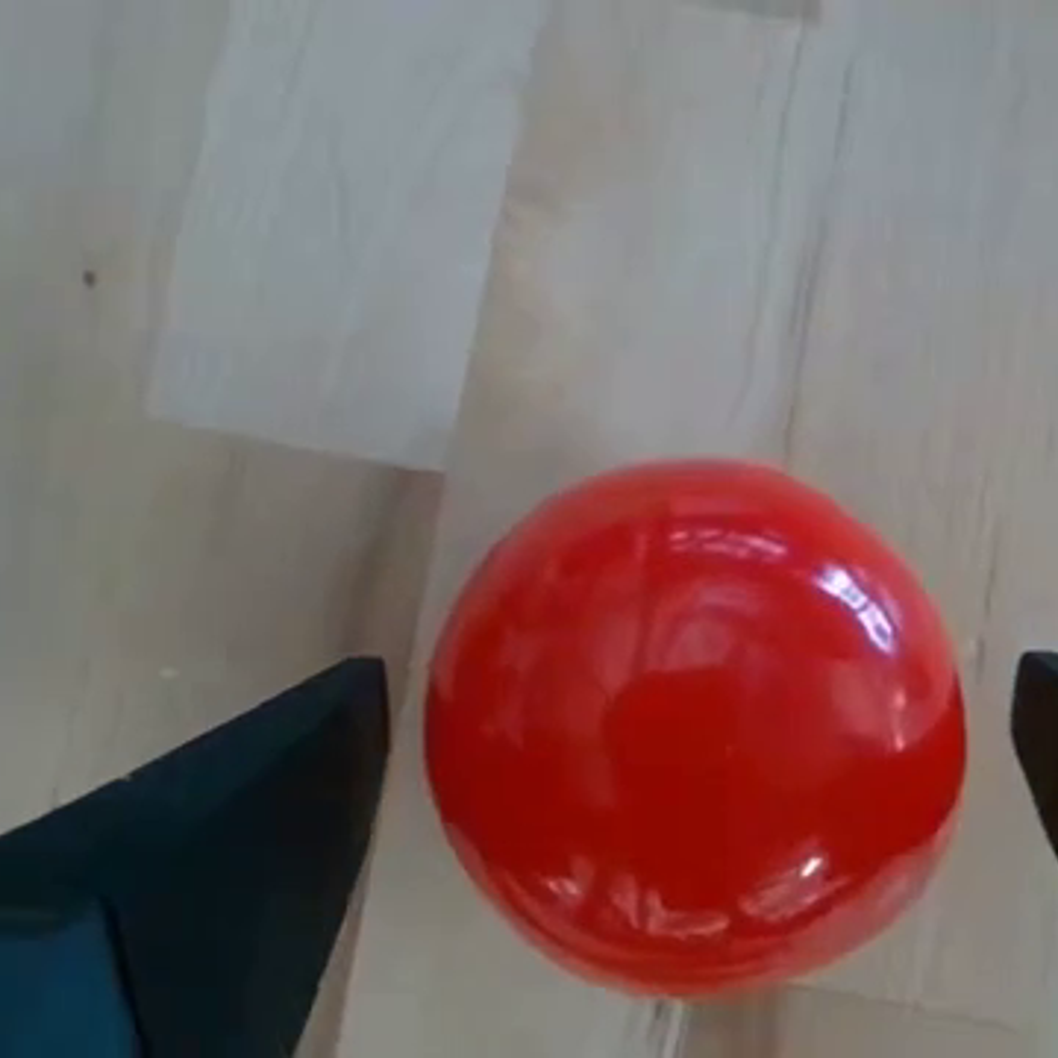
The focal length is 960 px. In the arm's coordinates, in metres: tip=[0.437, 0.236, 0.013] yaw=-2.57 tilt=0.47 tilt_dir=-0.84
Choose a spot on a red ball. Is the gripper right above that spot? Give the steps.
Red ball: pixel (695, 724)
Spot straight below the gripper: (708, 696)
Error right in the image ≈ -0.001 m
Error up in the image ≈ 0.000 m
Image right, in the arm's axes = (cos(yaw), sin(yaw)) = (cos(-2.57), sin(-2.57)) = (-0.841, -0.541)
Image up, in the arm's axes = (-sin(yaw), cos(yaw)) = (0.541, -0.841)
Move = error right * image right + error up * image up = -0.001 * (-0.841, -0.541) + 0.000 * (0.541, -0.841) = (0.001, 0.001) m
Goal = tip + move = (0.437, 0.236) + (0.001, 0.001) = (0.438, 0.237) m
Length of the move = sqrt(0.001^2 + 0.001^2) = 0.001 m
Lined up (within 0.02 m)? 0.001 < 0.02, so yes
